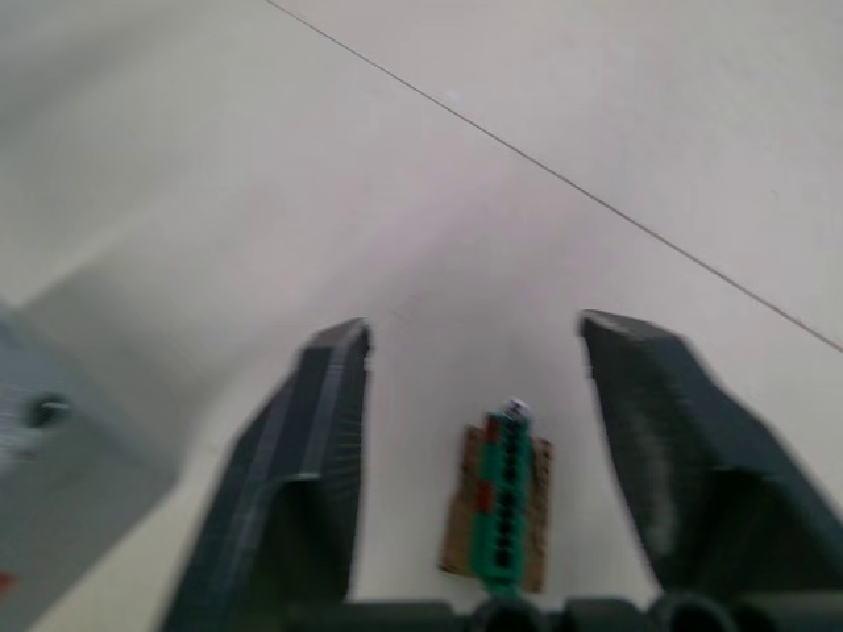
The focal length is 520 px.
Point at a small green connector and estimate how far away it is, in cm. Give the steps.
Pixel: (501, 508)
Endpoints: (478, 495), (527, 501)
Span in pixels = sqrt((527 - 478)^2 + (501 - 495)^2) = 49 px
True span ≈ 1.4 cm
Distance from the camera = focal length * true span / span in pixels = 520 * 1.4 / 49 = 14.9 cm
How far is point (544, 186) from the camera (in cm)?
22.1
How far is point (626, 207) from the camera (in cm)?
21.5
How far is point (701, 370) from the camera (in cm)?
7.2
